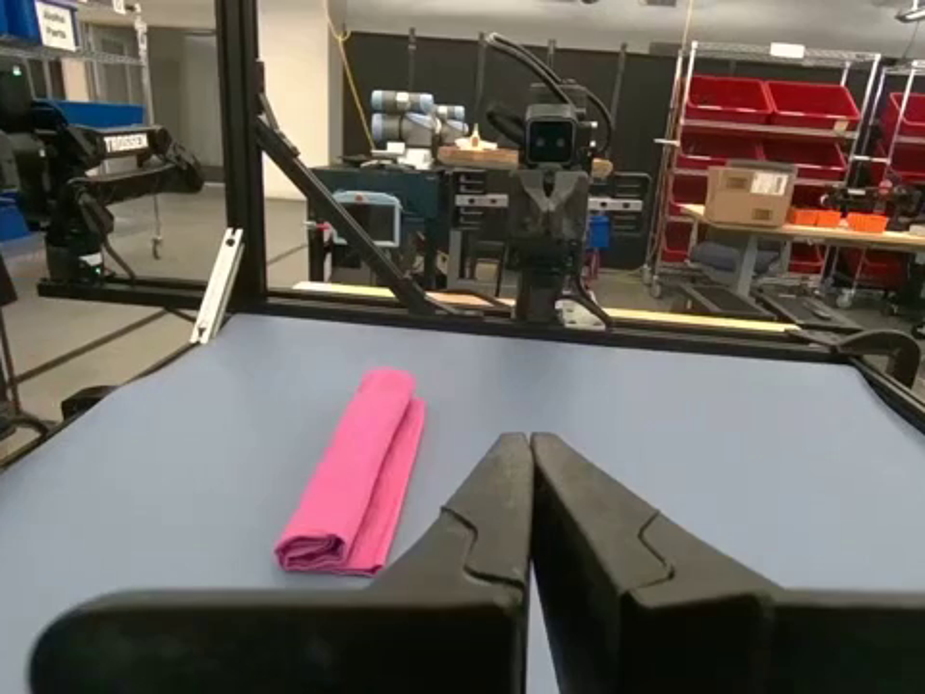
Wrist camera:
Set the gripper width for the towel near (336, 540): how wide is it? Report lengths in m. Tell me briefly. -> Somewhere near 0.059 m.
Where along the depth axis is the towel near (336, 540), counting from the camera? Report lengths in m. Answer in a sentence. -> I'd estimate 0.351 m.
